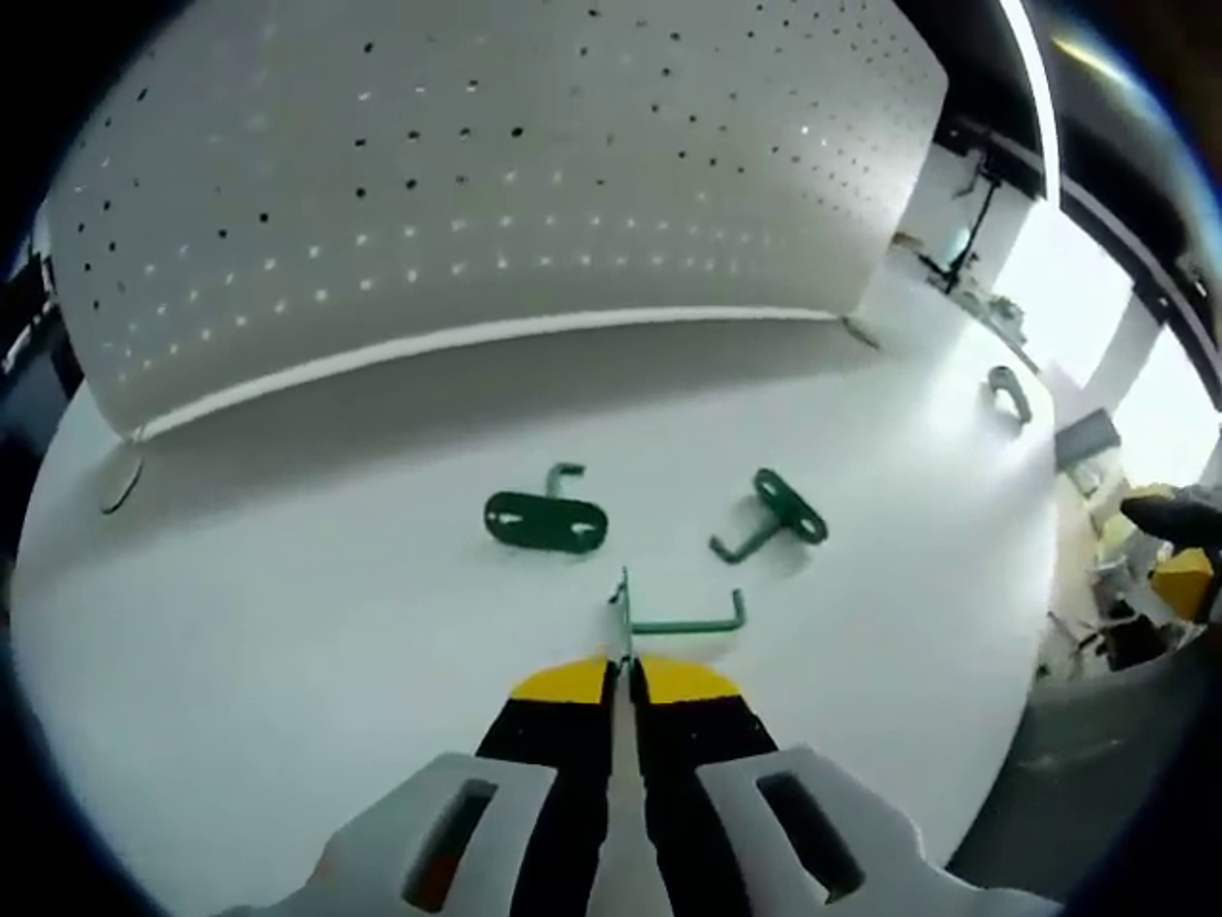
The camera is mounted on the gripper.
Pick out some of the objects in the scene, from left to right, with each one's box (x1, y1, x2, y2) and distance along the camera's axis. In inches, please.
yellow object: [510, 657, 607, 705]; 3.6 in
yellow object: [640, 655, 741, 705]; 3.5 in

